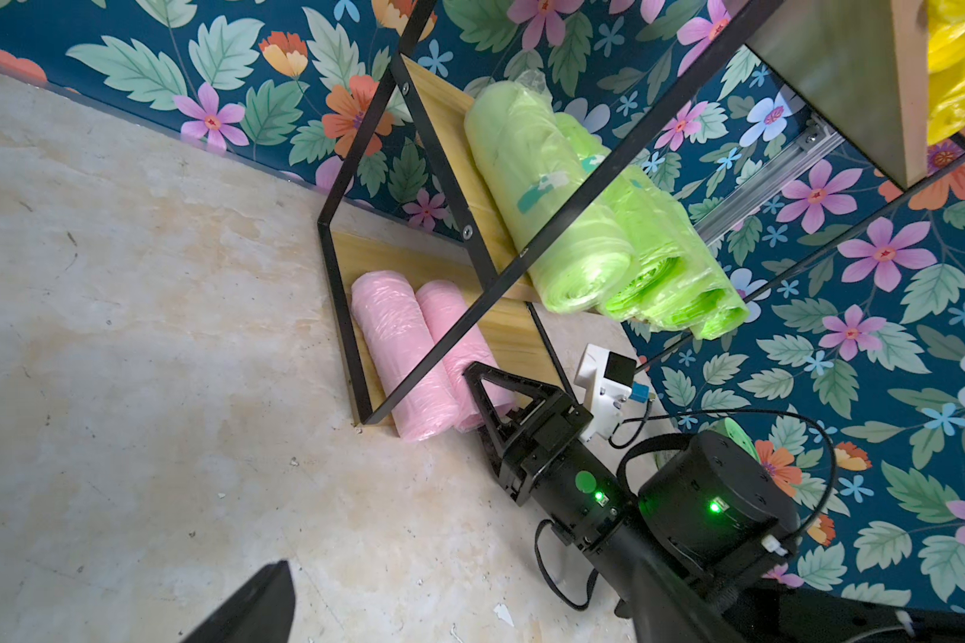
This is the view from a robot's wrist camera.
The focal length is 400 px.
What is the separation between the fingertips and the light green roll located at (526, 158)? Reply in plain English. It measures 201 mm.
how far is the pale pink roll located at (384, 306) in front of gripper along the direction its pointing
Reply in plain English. About 250 mm, forward only.
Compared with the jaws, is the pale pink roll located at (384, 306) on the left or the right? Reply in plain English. Left for the pale pink roll located at (384, 306).
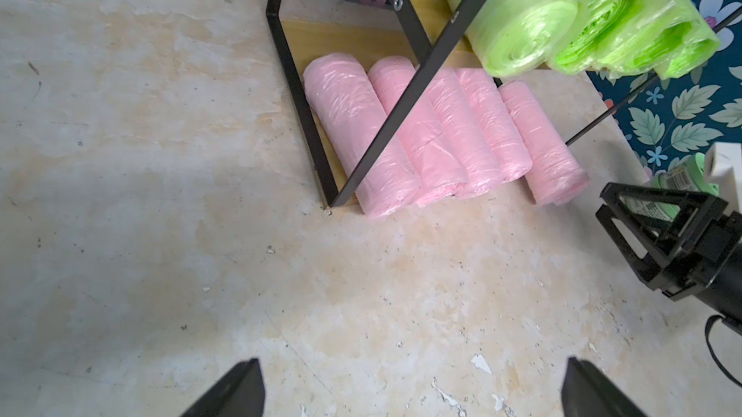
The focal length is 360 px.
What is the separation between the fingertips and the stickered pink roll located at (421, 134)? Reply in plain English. It measures 233 mm.
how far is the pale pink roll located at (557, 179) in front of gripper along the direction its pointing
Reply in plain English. About 279 mm, forward only.
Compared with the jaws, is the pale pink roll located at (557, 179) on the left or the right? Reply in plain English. Right for the pale pink roll located at (557, 179).
